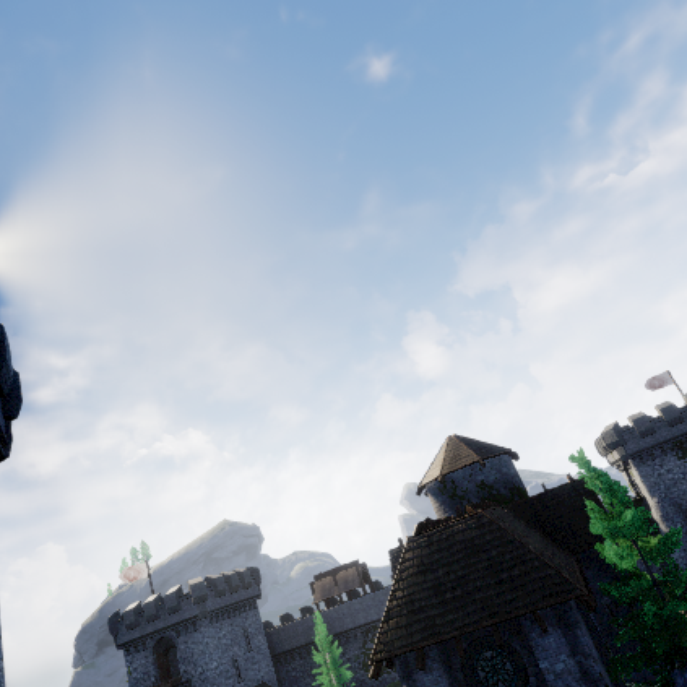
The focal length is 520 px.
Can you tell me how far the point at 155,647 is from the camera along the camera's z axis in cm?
4918

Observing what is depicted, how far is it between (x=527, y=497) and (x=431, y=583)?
1418 cm

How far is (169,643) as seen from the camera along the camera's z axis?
49.5 m

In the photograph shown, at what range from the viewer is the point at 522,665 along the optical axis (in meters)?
15.8

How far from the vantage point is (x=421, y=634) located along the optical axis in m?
16.5

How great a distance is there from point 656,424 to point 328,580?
3859 cm

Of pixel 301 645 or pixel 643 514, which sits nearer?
pixel 643 514

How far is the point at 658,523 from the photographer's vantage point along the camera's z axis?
155 ft

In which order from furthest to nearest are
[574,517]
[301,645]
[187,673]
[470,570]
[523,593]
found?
[301,645], [187,673], [574,517], [470,570], [523,593]

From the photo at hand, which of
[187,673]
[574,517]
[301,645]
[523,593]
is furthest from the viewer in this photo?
[301,645]

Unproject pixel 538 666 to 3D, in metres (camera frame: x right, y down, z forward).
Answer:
(5.89, 9.81, 15.54)

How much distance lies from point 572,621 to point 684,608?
11.3ft

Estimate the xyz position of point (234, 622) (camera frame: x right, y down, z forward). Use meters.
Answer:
(-10.95, 28.25, 51.63)

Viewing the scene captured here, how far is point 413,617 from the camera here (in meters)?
17.0

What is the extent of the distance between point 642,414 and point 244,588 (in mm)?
43408

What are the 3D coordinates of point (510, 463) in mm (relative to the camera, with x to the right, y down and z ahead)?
(9809, 7118, 30392)

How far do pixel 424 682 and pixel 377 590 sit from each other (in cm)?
4728

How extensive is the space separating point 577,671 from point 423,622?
15.1 ft

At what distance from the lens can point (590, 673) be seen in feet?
49.1

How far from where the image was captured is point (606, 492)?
18518mm

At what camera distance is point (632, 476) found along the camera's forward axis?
168 feet

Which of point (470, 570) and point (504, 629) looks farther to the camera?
point (470, 570)

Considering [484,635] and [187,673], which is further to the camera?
[187,673]
